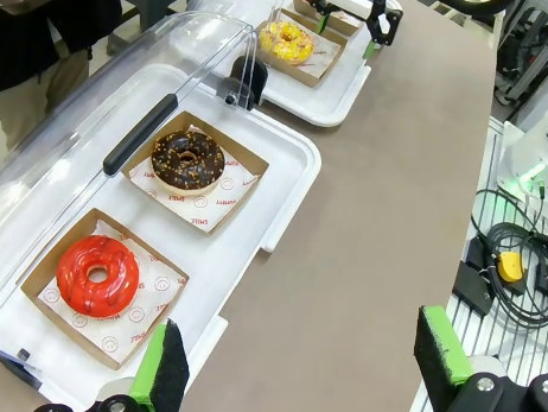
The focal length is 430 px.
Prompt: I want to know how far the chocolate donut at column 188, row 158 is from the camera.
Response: 20.7 in

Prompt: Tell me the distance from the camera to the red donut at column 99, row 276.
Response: 17.4 in

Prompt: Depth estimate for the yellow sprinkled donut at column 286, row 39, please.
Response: 27.3 in

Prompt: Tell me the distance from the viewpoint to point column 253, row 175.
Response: 22.4 in

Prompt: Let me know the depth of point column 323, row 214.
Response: 22.6 in

